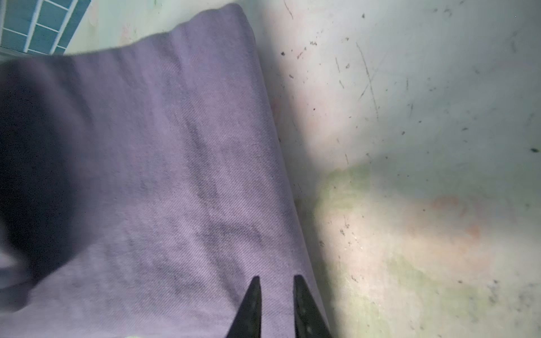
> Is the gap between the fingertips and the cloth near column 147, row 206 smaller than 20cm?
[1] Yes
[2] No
1
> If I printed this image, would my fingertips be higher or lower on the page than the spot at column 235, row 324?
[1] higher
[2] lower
1
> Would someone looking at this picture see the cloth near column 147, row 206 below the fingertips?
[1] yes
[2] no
2
